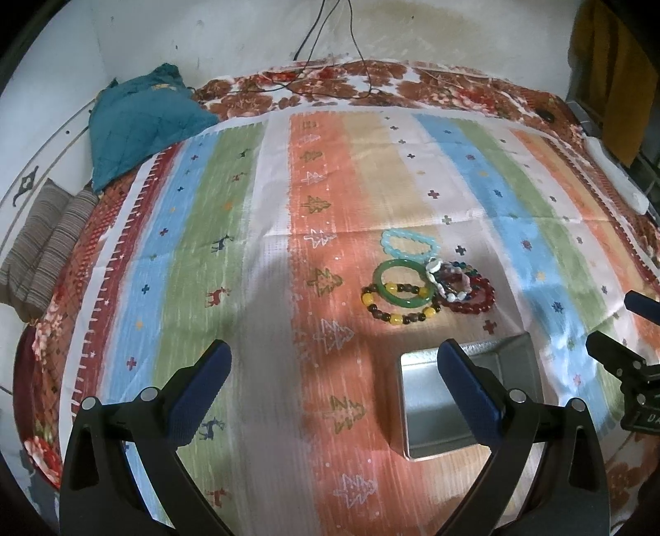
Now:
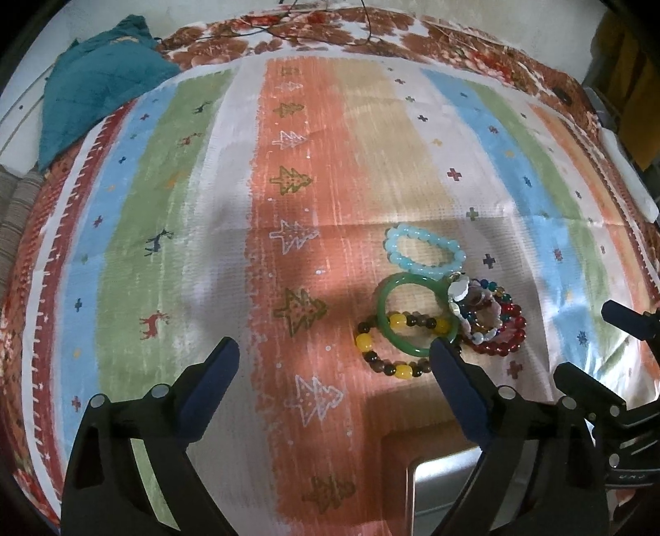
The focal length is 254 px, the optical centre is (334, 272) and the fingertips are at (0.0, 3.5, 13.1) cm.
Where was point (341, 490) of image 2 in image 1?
[353, 411]
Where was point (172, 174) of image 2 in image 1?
[227, 200]
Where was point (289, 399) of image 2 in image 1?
[317, 334]
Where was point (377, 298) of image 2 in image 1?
[376, 274]
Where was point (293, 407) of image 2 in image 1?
[319, 339]
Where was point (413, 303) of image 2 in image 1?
[402, 278]
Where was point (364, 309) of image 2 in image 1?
[367, 281]
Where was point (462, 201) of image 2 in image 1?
[438, 211]
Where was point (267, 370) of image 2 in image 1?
[302, 316]
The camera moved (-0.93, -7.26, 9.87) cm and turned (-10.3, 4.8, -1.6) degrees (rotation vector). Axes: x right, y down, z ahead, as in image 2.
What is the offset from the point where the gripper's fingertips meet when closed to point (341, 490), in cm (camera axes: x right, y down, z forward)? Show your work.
Same point in image 1: (353, 411)
Lens distortion: too large to triangulate
Depth by eye ≈ 13.9 cm
Right of the camera ≈ 0.5 cm
Down from the camera ≈ 16.5 cm
Offset = (right, down, depth) - fingertips = (0.5, 16.5, 13.9) - (0.0, 3.5, 13.1) = (0.5, 13.0, 0.8) cm
Between the fingers? no
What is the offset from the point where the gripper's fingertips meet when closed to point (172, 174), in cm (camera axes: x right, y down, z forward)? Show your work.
Same point in image 1: (227, 200)
Lens distortion: too large to triangulate
Depth by eye ≈ 24.0 cm
Right of the camera ≈ -19.2 cm
Down from the camera ≈ -11.6 cm
Offset = (right, down, depth) - fingertips = (-19.2, -11.6, 24.0) - (0.0, 3.5, 13.1) = (-19.2, -15.1, 10.9) cm
Between the fingers? no
